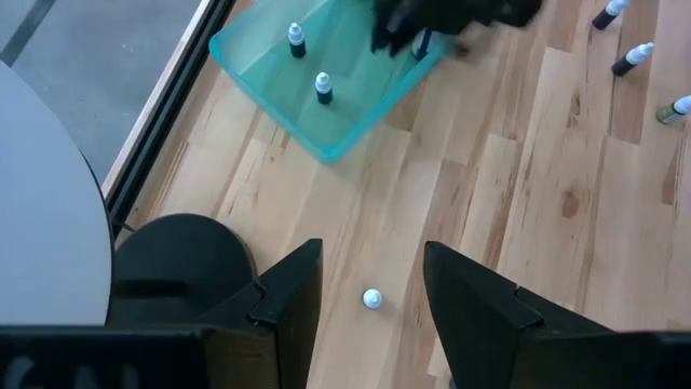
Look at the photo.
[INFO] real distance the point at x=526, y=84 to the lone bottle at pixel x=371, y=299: 33 cm
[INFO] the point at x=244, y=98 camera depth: 43 cm
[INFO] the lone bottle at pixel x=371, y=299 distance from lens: 34 cm
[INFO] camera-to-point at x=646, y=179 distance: 41 cm
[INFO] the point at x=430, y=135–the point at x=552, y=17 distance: 25 cm
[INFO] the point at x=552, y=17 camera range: 47 cm
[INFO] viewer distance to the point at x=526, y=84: 44 cm
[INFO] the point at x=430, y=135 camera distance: 42 cm
